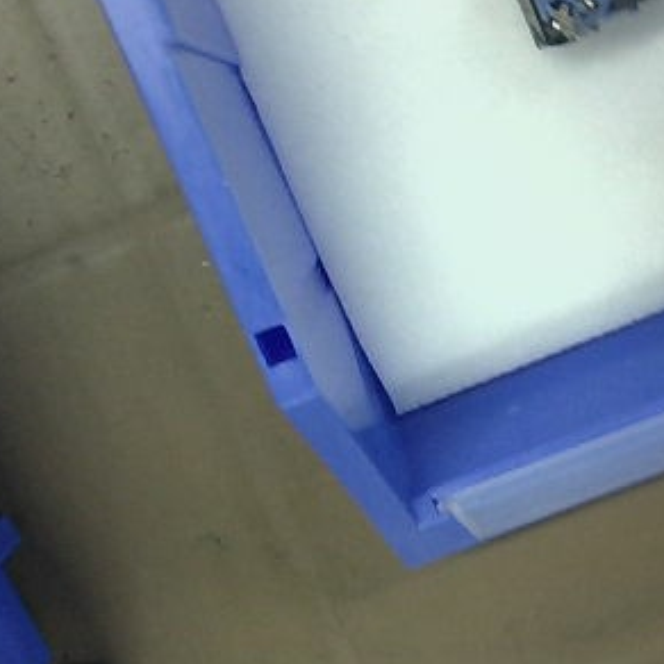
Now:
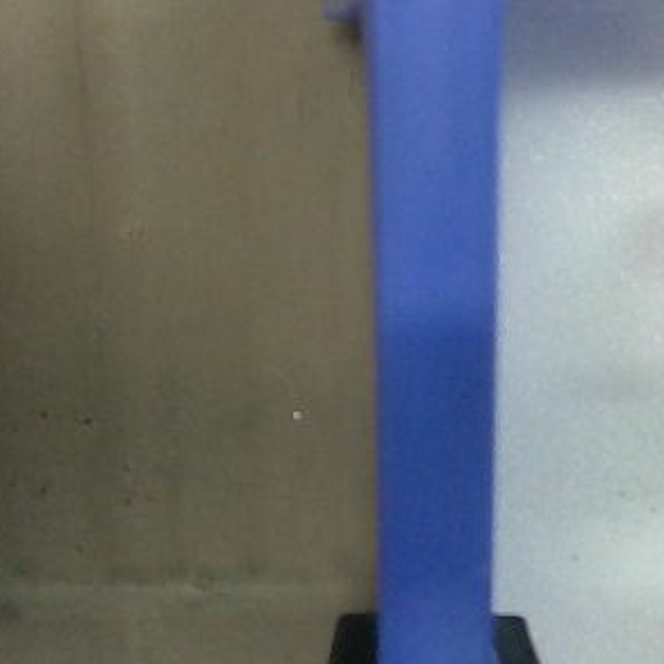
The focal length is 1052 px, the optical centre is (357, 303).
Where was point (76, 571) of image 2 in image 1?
[103, 216]
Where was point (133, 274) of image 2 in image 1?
[59, 12]
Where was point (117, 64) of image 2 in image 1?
out of view
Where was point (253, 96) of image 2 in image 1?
out of view
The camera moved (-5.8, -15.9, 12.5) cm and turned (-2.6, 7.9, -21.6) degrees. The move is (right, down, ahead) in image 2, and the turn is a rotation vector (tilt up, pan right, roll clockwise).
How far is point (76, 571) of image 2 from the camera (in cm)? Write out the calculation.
In image 1: (103, 216)
Lens distortion: small
With the camera's turn undone = (103, 216) rotated by (2.6, -7.9, 21.6) degrees = (7, 44)
Shift in y = 44 - 571 = -527 px
Pixels from centre = 44 - 303 = -259 px
Depth = (focal length * move down - pixels from centre * move ahead) / shift = (1052 * (-15.9) - (-259) * 12.5) / (-527) = (-16726.8 - (-3237.5)) / (-527) = -13489.3 / (-527) = 25.6 cm
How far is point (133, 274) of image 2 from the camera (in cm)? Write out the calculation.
In image 1: (59, 12)
Lens distortion: small
With the camera's turn undone = (59, 12) rotated by (2.6, -7.9, 21.6) degrees = (40, -176)
Shift in y = -176 - 274 = -450 px
Pixels from centre = -176 - 303 = -479 px
Depth = (focal length * move down - pixels from centre * move ahead) / shift = (1052 * (-15.9) - (-479) * 12.5) / (-450) = (-16726.8 - (-5987.5)) / (-450) = -10739.3 / (-450) = 23.9 cm
